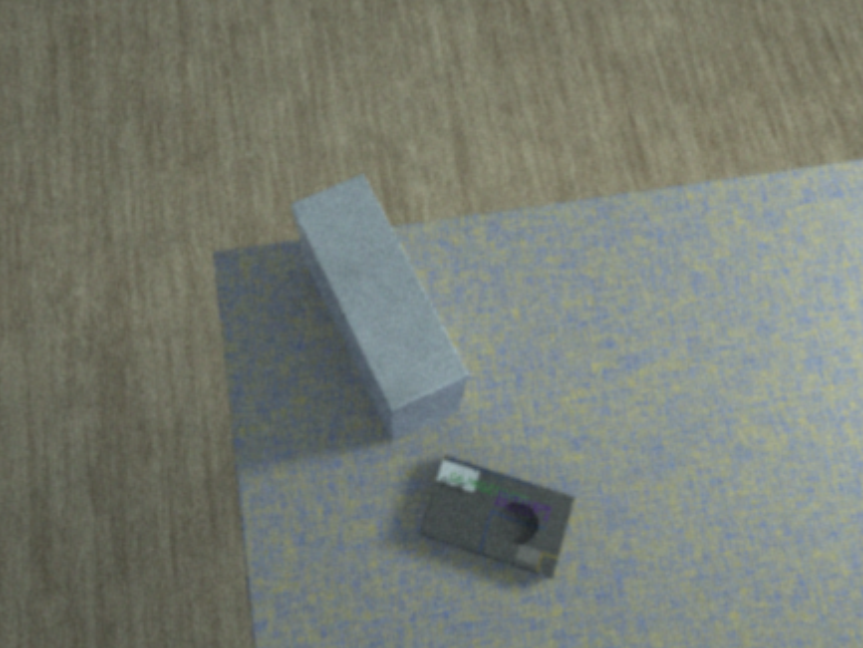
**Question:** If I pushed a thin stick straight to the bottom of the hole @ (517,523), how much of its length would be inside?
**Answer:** 6 mm

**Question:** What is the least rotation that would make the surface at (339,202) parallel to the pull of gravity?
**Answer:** 90 deg

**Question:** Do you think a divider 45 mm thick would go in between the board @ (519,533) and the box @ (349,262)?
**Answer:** nope

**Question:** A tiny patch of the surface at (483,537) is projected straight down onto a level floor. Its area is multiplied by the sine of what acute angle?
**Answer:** 90 deg

